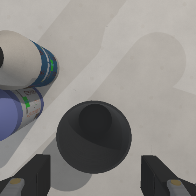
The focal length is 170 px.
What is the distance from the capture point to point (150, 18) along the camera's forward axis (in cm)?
28.2

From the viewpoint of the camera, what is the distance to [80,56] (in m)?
0.289

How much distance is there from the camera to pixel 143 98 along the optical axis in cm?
29.6

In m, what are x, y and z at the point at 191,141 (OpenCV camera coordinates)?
(0.165, 0.077, 0.304)

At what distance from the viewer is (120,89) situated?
0.966 feet

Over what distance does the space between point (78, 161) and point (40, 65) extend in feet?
0.419

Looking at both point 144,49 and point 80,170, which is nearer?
point 80,170

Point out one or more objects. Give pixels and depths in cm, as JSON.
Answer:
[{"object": "cup", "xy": [94, 137], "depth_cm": 29.8}, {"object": "bottle", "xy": [25, 63], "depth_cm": 17.1}]

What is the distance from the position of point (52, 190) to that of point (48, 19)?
29.6cm

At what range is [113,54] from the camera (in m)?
0.288

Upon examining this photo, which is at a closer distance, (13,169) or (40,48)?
(40,48)

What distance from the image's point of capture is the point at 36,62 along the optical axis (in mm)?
182

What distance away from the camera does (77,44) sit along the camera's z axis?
0.287 metres

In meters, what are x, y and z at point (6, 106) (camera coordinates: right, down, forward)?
(-0.101, 0.009, 0.191)

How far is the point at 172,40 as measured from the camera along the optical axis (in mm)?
286

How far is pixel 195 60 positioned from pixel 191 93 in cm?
5.5

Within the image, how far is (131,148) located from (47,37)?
23.8 centimetres

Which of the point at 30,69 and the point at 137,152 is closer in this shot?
the point at 30,69
